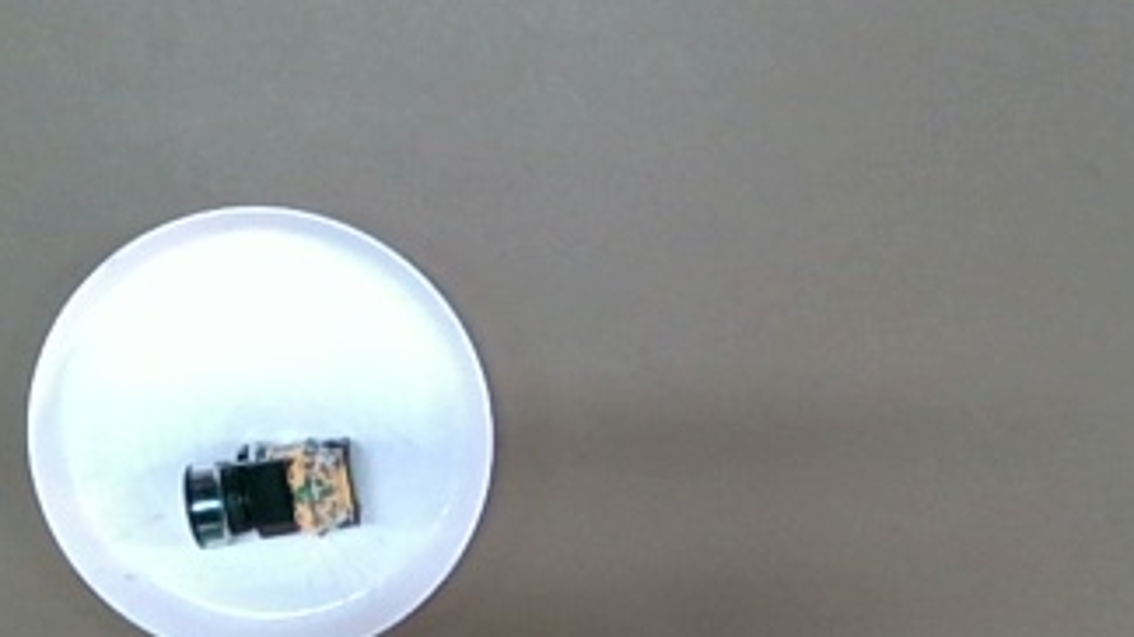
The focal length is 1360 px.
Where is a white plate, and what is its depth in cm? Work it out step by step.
Location: (236, 327)
Endpoints: (29, 434), (491, 434)
Span in pixels = 491 - 29 = 462 px
Real span ~ 18.6 cm
Depth = focal length * real span / span in pixels = 1360 * 18.6 / 462 = 54.8 cm
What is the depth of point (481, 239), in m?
0.548
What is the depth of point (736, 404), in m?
0.562
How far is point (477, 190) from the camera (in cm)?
54.5
